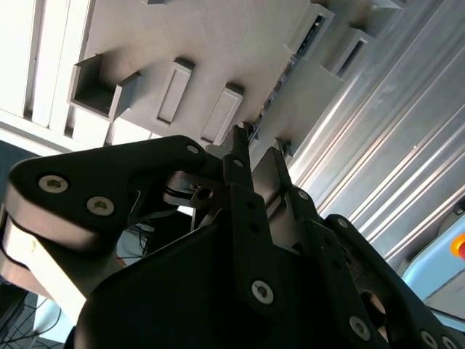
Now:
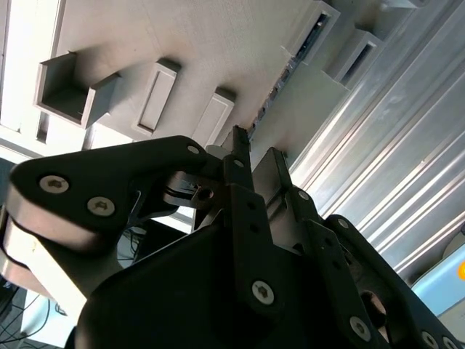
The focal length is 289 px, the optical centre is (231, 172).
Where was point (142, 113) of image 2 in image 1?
[161, 108]
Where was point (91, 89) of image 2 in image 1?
[118, 86]
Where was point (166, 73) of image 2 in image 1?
[182, 71]
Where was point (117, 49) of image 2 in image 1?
[138, 50]
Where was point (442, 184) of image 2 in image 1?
[435, 167]
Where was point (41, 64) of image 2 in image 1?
[75, 65]
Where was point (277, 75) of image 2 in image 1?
[280, 70]
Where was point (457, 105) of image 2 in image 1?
[444, 93]
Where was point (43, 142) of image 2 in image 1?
[70, 136]
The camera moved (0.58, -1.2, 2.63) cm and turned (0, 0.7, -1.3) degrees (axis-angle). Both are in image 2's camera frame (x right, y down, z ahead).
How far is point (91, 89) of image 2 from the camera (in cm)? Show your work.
Match in image 1: (118, 86)
Lens distortion: small
With the camera's turn undone = (118, 86) rotated by (0, -0.7, 1.3) degrees = (116, 83)
Disparity in x = 116 - 91 = 25 px
Pixels from centre = 116 - 231 = -115 px
Depth = (focal length · move right - pixels from centre · move ahead) / disparity = (289 · 0.58 - (-115) · 2.63) / 25 = (167.62 - (-302.45)) / 25 = 470.07 / 25 = 18.8 cm
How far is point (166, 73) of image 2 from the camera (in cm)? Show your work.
Match in image 1: (182, 71)
Lens distortion: small
With the camera's turn undone = (182, 71) rotated by (0, -0.7, 1.3) degrees = (181, 70)
Disparity in x = 181 - 166 = 15 px
Pixels from centre = 181 - 231 = -50 px
Depth = (focal length · move right - pixels from centre · move ahead) / disparity = (289 · 0.58 - (-50) · 2.63) / 15 = (167.62 - (-131.5)) / 15 = 299.12 / 15 = 19.9 cm
